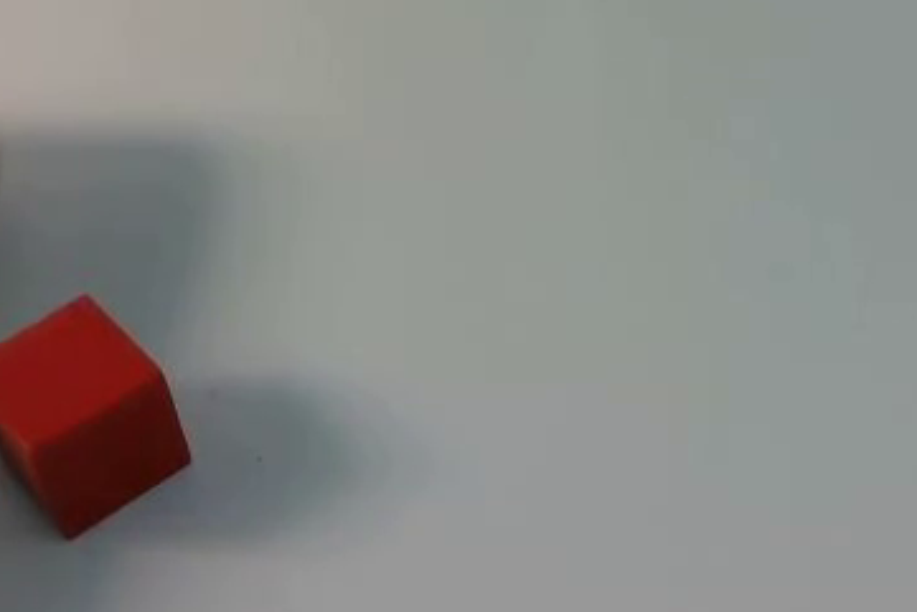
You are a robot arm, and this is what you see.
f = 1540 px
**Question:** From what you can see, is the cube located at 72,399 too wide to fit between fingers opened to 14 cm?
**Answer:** nope

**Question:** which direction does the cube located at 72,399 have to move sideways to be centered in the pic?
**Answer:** right

